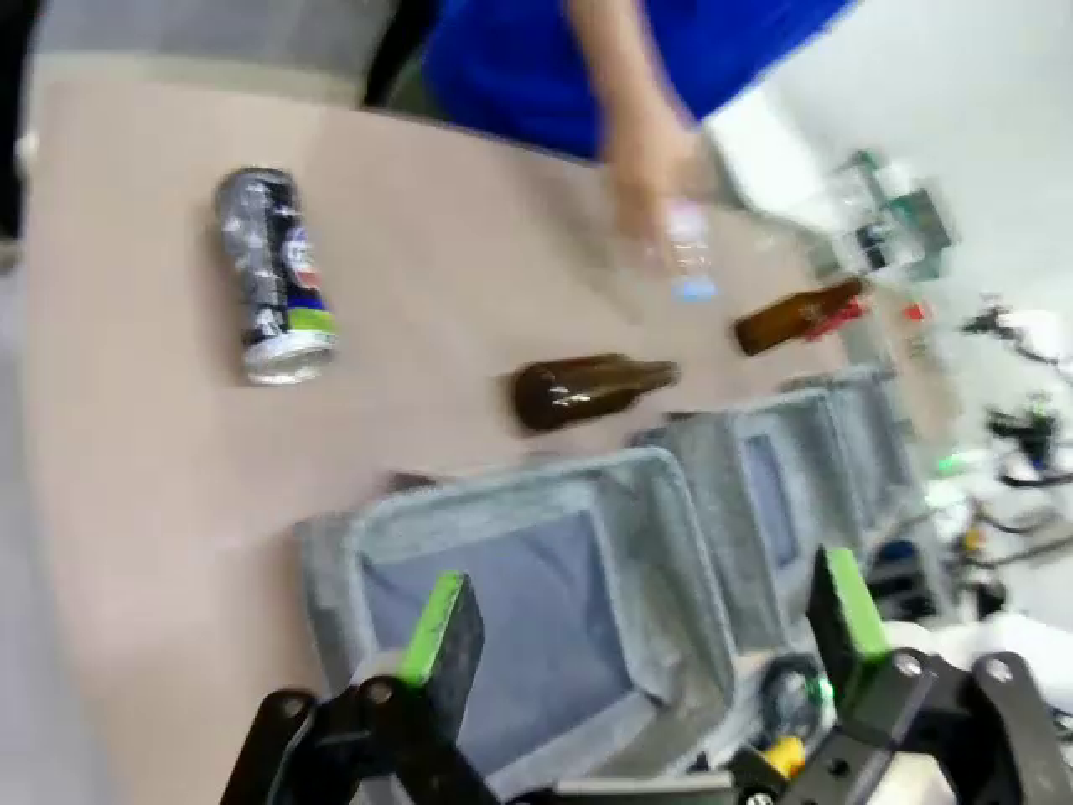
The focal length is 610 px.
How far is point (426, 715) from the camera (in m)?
0.088
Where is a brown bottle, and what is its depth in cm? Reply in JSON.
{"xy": [557, 393], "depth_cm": 44.9}
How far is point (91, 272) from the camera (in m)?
0.295
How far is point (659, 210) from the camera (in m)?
0.524
